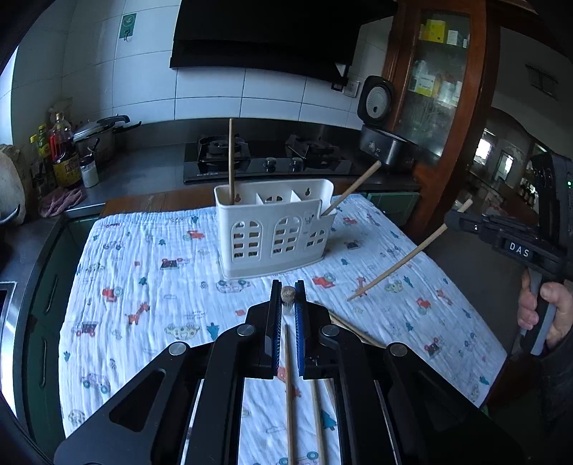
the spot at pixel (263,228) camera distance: 31.1 centimeters.
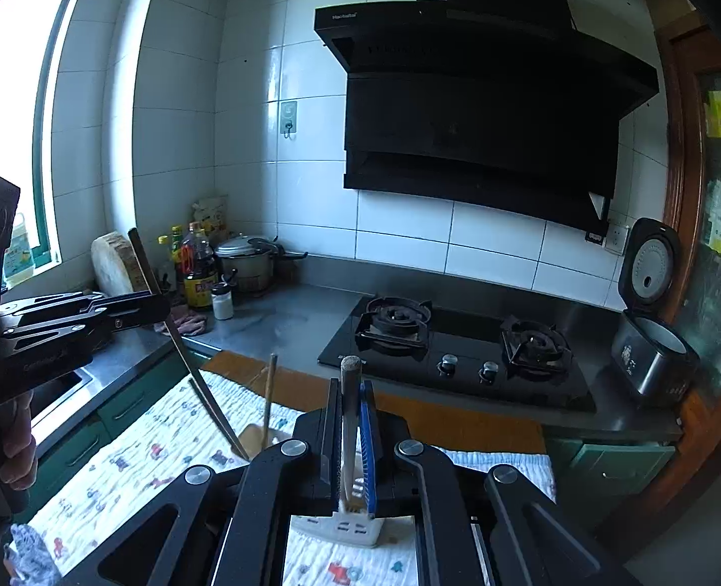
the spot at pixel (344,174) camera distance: 97.1 centimeters.
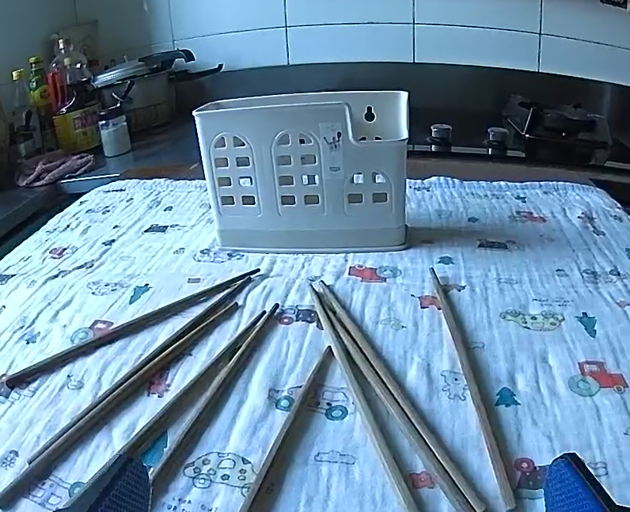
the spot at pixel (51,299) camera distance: 43.4 centimeters.
